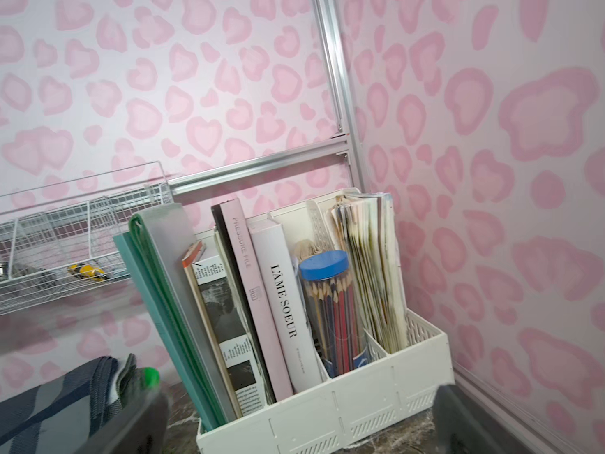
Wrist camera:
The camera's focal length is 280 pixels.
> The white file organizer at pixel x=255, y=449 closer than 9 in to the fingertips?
no
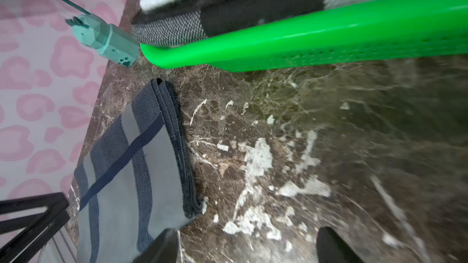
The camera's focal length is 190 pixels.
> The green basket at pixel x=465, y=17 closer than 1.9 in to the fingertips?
no
